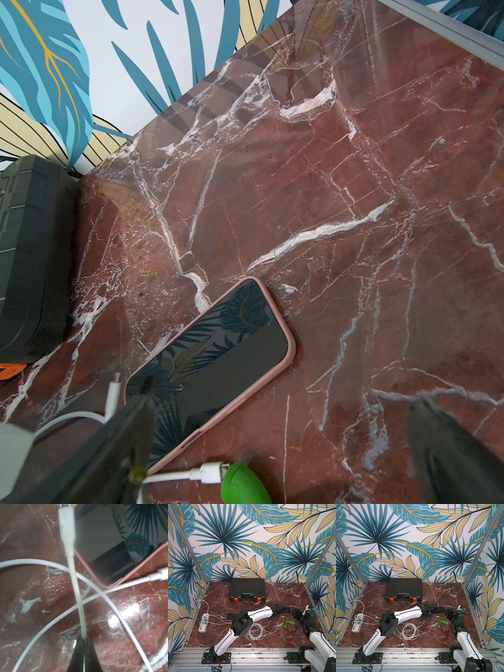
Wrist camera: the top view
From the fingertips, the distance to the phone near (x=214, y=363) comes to 5.4in.
